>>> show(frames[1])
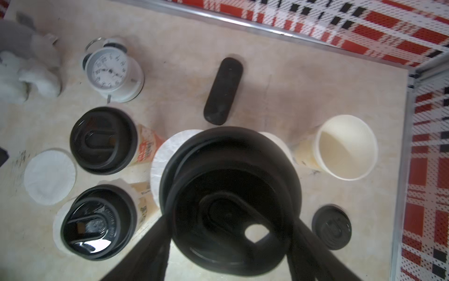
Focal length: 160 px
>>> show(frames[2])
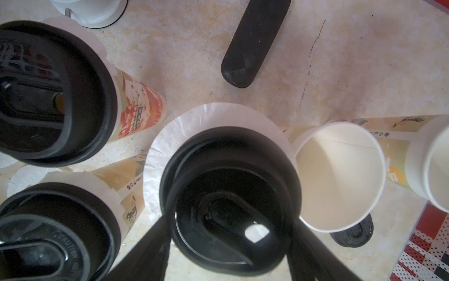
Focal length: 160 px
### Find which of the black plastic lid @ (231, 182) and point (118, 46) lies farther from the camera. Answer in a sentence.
Measured from the camera, the farther of the black plastic lid @ (231, 182) and point (118, 46) is point (118, 46).

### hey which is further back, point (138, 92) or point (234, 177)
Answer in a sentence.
Between point (138, 92) and point (234, 177), the greater distance from the camera belongs to point (138, 92).

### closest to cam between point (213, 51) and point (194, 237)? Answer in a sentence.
Of point (213, 51) and point (194, 237), the one in front from the camera's view is point (194, 237).

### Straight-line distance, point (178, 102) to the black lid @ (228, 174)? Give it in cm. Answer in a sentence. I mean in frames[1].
Going straight from point (178, 102) to the black lid @ (228, 174) covers 36.1 centimeters.

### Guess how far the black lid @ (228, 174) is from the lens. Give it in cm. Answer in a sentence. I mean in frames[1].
Measured from the camera, the black lid @ (228, 174) is 8.5 centimeters away.

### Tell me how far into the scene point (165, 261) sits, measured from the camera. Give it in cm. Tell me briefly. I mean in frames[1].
Point (165, 261) has a depth from the camera of 8.6 centimeters.

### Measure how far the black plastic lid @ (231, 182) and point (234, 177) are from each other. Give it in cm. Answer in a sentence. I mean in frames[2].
From the black plastic lid @ (231, 182) to point (234, 177) it is 0.3 centimeters.

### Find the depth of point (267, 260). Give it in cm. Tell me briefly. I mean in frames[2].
Point (267, 260) is at a depth of 8.7 centimeters.

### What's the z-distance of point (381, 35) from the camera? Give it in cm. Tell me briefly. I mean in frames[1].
The camera sees point (381, 35) at a depth of 39.9 centimeters.

